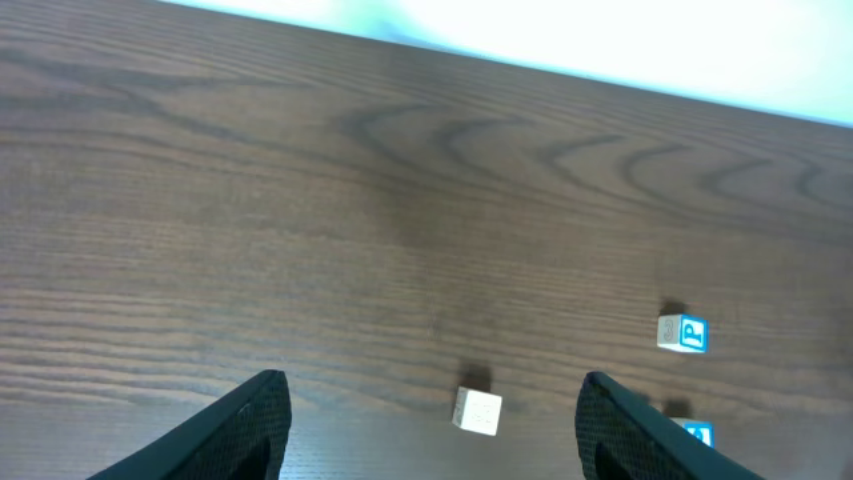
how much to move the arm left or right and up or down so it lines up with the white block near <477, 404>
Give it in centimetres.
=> Adjust 3.9 centimetres right and 20.0 centimetres down.
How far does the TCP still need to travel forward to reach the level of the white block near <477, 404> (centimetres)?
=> 18.3 centimetres ahead.
